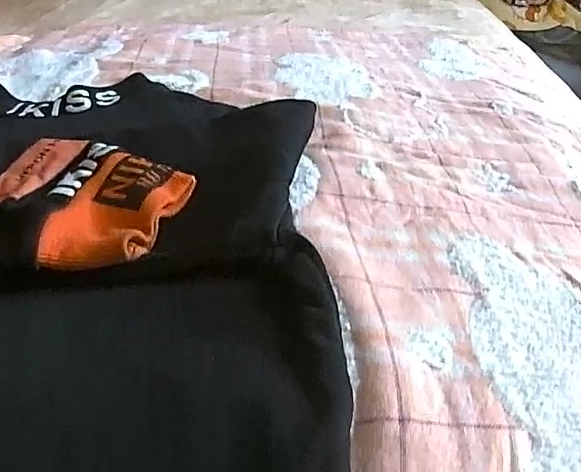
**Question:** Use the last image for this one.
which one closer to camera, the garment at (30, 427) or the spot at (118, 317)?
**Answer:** The garment at (30, 427) is nearer.

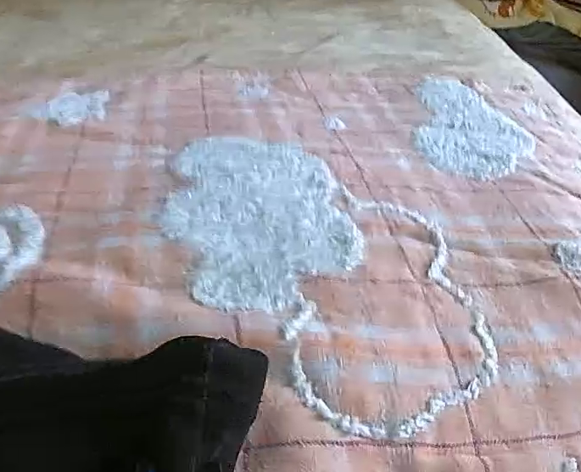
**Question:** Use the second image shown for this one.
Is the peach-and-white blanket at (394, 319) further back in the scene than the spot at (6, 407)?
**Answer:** Yes.

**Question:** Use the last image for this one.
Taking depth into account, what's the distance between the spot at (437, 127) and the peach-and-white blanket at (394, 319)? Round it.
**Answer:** ~8 inches

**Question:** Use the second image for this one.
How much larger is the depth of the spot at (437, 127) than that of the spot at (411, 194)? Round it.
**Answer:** About 3 inches.

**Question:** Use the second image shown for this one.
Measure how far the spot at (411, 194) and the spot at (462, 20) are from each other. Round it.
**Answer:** My estimate is 18 inches.

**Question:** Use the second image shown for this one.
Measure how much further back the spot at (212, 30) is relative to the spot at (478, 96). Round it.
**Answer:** That's about 4 inches.

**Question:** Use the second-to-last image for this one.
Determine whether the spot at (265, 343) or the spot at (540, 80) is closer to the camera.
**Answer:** the spot at (265, 343)

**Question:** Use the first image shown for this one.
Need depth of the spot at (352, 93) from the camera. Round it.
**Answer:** It's roughly 17 inches from the lens.

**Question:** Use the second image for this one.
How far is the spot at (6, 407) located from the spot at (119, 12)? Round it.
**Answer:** It's about 23 inches.

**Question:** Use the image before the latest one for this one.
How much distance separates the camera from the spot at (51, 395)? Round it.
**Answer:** Depth: 7 inches.

